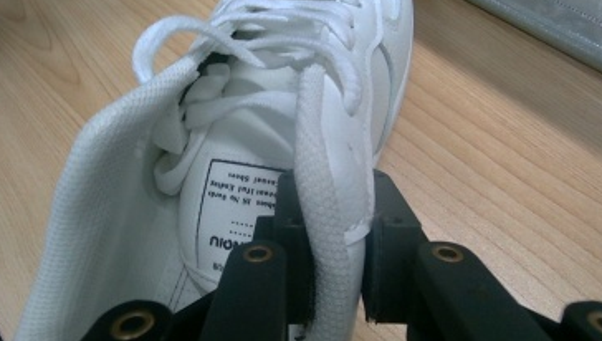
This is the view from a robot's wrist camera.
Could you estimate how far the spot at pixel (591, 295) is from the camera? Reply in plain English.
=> Relative to the camera, the spot at pixel (591, 295) sits at a depth of 14.9 centimeters.
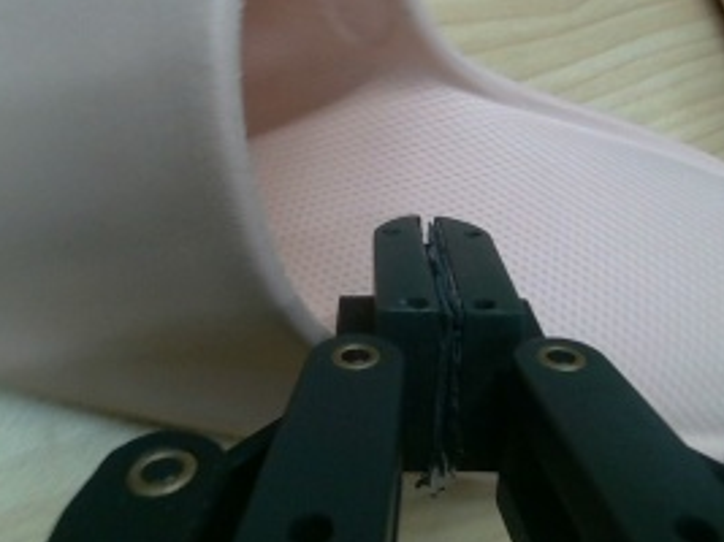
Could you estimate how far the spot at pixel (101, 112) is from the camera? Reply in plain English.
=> Relative to the camera, the spot at pixel (101, 112) sits at a depth of 8.7 centimeters.
